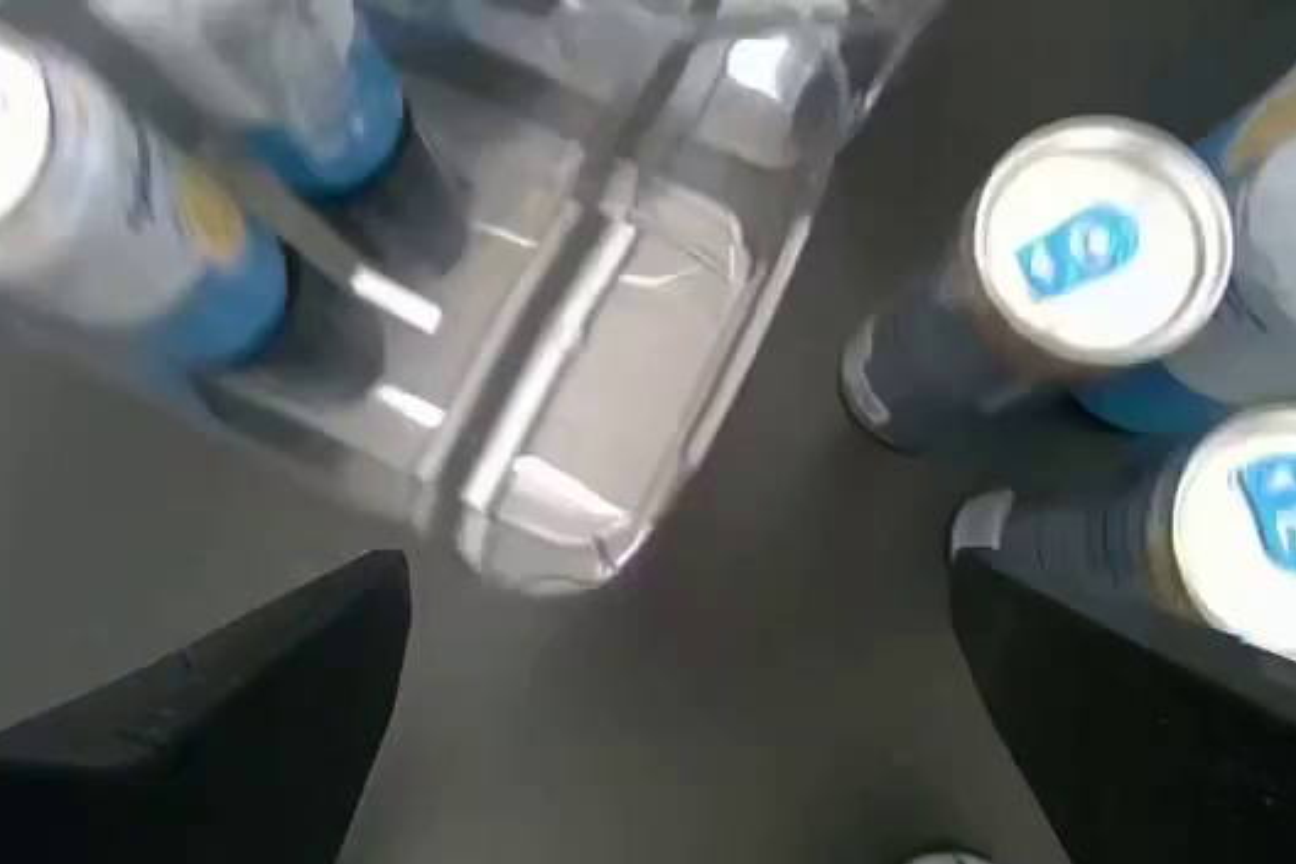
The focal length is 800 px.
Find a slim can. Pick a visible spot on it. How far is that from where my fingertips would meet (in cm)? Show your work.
Where the fingertips would meet: at (679, 589), depth ≈ 11.0 cm
Slim can: at (23, 182), depth ≈ 19.8 cm
Forward = object depth - fingertip depth = 19.8 - 11.0 = 8.8 cm
Right of the fingertips ≈ -15.6 cm
Down from the fingertips ≈ -8.6 cm
Distance = √(forward² + right² + down²) = √(8.8² + (-15.6)² + (-8.6)²) = 19.9 cm
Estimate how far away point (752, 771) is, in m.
0.28
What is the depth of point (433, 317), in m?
0.31
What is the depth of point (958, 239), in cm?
17.9
